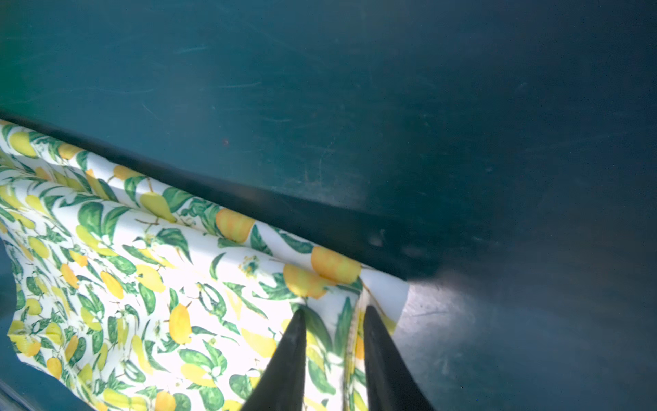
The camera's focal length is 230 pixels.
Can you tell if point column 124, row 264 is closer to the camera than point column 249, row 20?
no

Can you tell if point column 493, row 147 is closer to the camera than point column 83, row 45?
yes

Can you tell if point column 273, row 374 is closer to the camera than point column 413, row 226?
yes

